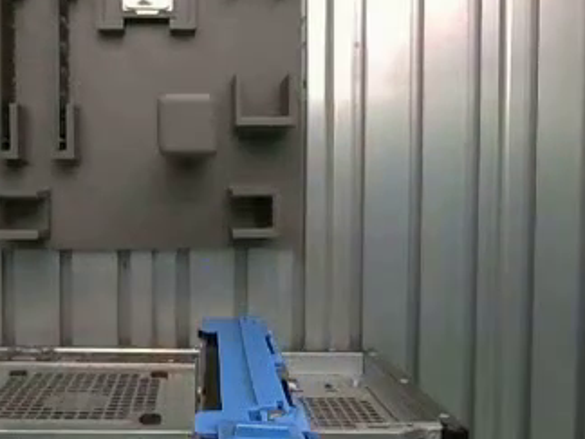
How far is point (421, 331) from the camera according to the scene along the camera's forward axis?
50.7 centimetres

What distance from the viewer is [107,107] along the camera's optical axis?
46.3cm

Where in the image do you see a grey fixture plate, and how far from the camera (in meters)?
(148, 80), 0.466 meters

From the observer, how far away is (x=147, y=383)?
0.386m

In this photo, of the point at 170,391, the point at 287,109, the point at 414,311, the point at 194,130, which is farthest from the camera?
the point at 414,311

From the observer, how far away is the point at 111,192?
0.467m

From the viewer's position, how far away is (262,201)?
46.1cm

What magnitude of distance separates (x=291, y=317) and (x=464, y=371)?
0.127 meters

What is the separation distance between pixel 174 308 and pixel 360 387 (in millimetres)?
136

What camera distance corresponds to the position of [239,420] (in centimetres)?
15.9

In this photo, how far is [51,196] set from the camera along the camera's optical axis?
18.10 inches

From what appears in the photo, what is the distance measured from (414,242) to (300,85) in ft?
0.438

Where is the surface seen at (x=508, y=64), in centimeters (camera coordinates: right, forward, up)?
(14.7, 51.0, 10.7)

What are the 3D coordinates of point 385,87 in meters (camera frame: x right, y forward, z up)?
(0.062, 0.498, 0.090)

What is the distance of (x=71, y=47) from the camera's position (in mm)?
457

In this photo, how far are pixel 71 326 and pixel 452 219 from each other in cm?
27.2

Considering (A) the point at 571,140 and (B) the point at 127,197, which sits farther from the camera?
(A) the point at 571,140

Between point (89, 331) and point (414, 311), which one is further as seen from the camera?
point (414, 311)
